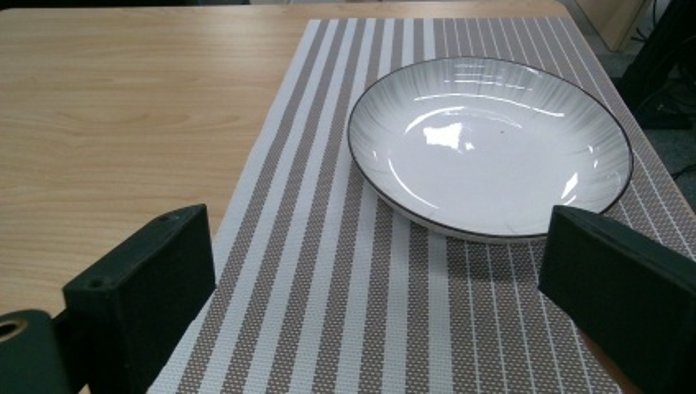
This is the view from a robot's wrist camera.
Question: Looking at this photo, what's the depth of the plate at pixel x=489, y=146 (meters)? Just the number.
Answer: 0.267

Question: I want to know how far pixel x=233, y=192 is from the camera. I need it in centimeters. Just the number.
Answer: 26.4

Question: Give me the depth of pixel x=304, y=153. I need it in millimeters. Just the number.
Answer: 285

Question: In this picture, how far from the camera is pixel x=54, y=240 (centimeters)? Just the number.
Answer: 24.7

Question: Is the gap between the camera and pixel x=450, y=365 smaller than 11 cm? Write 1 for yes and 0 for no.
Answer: 0

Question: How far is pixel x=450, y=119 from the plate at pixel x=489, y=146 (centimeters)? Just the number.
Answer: 4.1

